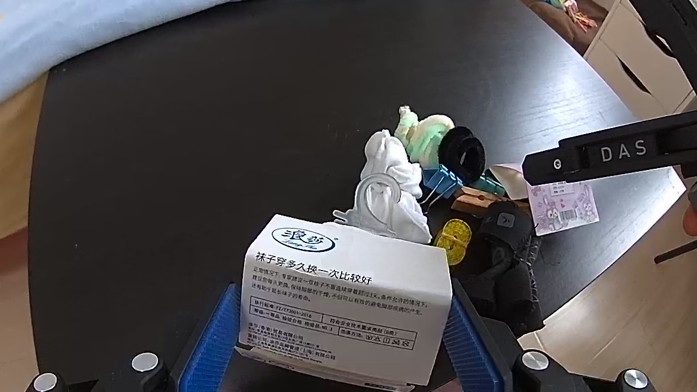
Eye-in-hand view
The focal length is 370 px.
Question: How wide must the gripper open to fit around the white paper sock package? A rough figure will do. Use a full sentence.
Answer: The white paper sock package is approximately 64 mm in width.

